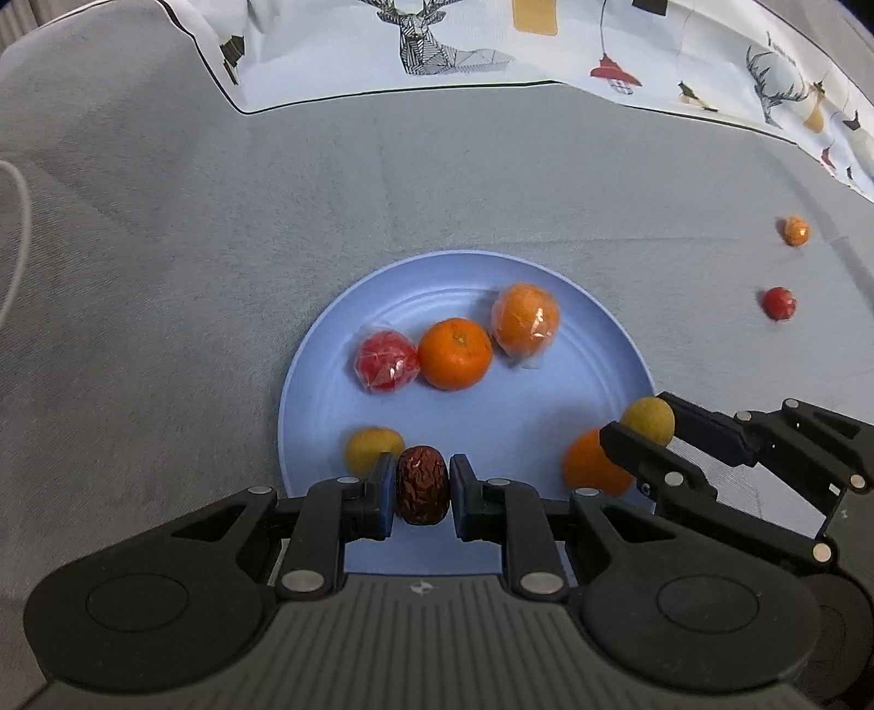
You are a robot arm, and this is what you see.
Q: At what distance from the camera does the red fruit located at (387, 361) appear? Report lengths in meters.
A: 0.19 m.
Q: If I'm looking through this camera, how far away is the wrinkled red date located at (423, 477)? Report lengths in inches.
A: 5 in.
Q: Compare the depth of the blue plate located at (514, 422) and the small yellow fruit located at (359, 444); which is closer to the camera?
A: The small yellow fruit.
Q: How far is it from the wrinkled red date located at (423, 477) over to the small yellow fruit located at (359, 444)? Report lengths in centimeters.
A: 5 cm.
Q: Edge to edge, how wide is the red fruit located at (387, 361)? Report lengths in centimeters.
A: 3 cm.
